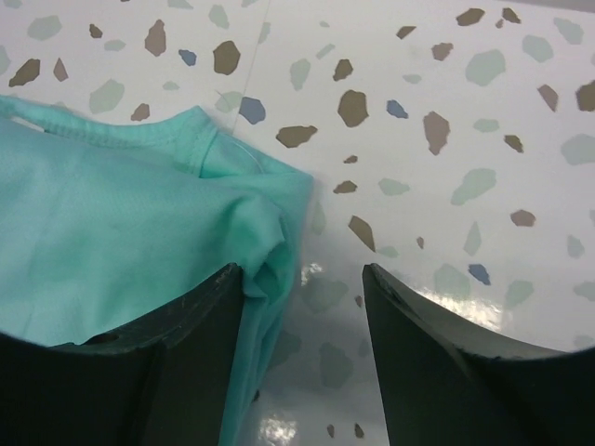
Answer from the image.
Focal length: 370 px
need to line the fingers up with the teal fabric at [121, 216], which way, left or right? left
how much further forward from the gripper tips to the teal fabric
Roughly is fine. about 1 centimeter
